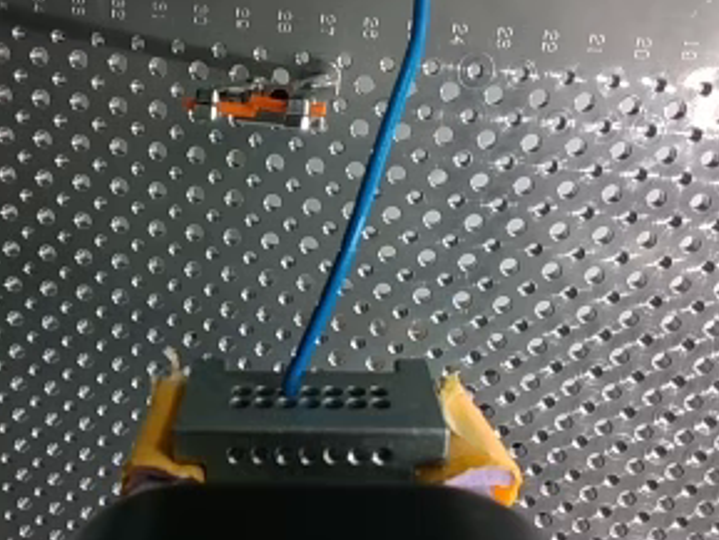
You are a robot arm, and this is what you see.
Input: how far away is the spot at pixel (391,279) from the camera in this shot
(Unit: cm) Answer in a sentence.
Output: The range from the camera to the spot at pixel (391,279) is 38.3 cm.
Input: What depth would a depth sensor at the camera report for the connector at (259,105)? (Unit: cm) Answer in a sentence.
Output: Measured from the camera, the connector at (259,105) is 20.3 cm away.
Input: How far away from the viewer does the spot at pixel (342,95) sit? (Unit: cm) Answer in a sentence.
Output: The depth of the spot at pixel (342,95) is 35.8 cm.
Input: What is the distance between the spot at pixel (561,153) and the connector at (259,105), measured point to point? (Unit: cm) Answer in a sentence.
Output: The straight-line distance between the spot at pixel (561,153) and the connector at (259,105) is 19.9 cm.
